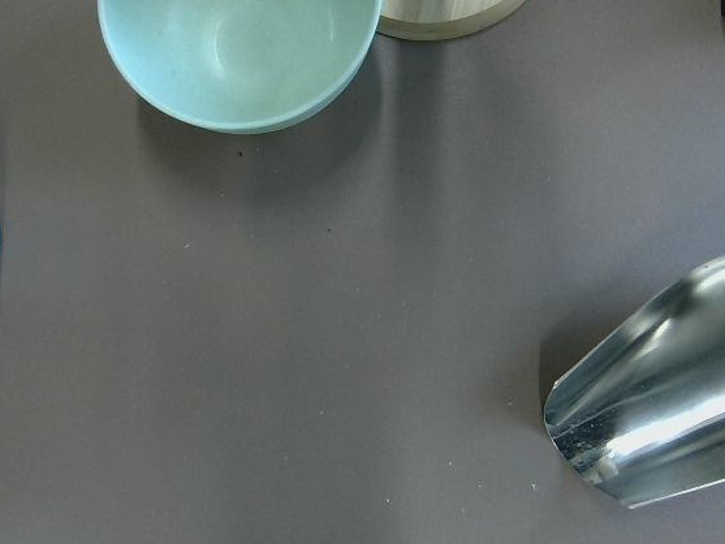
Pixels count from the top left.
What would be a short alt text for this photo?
Bowl and shiny metal object on grey surface
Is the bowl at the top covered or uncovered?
Uncovered
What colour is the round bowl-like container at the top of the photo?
Pale blue-green
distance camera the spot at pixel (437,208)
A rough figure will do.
~0.33 meters.
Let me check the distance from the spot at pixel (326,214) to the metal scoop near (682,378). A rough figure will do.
~0.20 meters.
